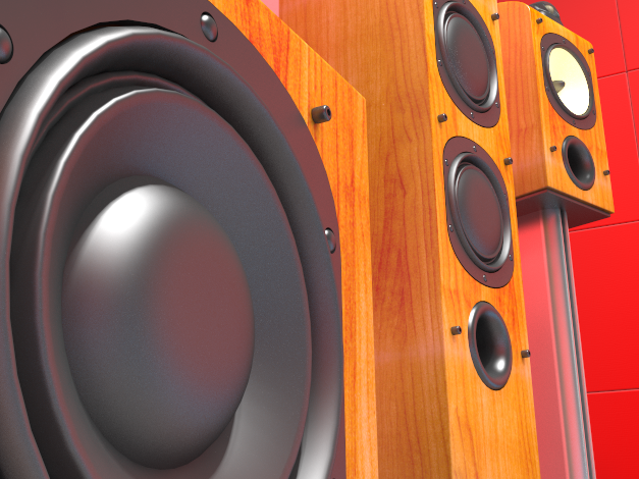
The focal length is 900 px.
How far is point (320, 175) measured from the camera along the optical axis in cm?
51

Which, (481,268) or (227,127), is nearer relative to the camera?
(227,127)

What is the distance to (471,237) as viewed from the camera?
3.44 ft

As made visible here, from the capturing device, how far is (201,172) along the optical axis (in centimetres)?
42

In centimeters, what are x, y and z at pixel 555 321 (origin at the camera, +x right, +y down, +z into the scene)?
(40, 14, 154)

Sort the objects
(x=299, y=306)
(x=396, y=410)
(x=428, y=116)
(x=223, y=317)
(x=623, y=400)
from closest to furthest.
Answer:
1. (x=223, y=317)
2. (x=299, y=306)
3. (x=396, y=410)
4. (x=428, y=116)
5. (x=623, y=400)

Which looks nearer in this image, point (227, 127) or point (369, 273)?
point (227, 127)

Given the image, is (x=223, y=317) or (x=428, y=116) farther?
(x=428, y=116)

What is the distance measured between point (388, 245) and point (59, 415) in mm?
752

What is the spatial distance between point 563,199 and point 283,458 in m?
1.22

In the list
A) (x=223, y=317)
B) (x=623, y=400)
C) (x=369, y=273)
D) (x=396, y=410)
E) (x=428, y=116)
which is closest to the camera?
(x=223, y=317)

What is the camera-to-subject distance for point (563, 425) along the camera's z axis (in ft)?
4.87

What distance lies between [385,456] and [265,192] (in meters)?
0.58

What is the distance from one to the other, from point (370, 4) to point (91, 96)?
0.84 m

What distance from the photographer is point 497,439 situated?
39.4 inches

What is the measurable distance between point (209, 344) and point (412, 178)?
0.68 m

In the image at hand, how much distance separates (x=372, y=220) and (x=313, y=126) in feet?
1.80

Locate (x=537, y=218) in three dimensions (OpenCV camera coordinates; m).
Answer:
(0.38, -0.04, 1.60)

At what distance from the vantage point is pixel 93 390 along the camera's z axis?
33 cm

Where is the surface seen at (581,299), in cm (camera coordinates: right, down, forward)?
(79, 18, 278)

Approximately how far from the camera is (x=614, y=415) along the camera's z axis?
264cm

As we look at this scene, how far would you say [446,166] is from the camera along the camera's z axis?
3.41 ft

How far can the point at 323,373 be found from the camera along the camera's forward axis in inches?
18.5
